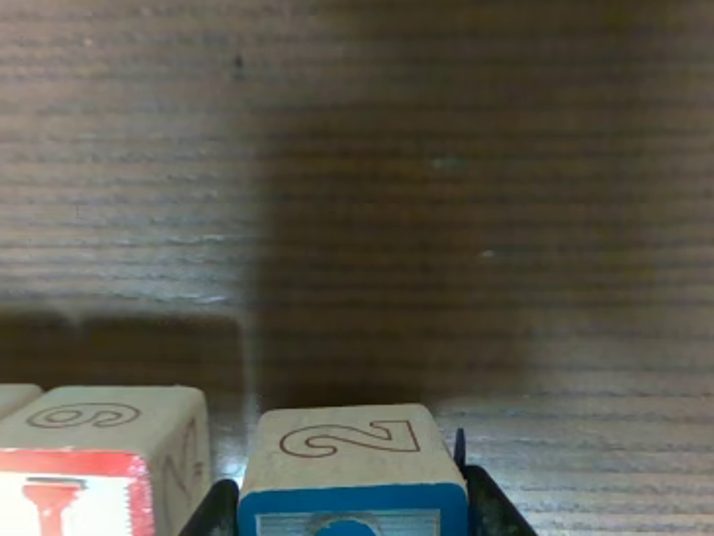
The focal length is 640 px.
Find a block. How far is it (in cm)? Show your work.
Pixel: (353, 501)
Opposite edges: (239, 531), (466, 531)
Apparent size = 466 - 239 = 227 px
True size ≈ 2.8 cm
Distance = focal length · true size / apparent size = 640 · 2.8 / 227 = 7.9 cm
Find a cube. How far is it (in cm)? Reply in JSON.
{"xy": [83, 478], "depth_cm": 9.0}
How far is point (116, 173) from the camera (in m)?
0.112
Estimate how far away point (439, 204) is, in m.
0.110
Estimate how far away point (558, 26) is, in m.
0.103
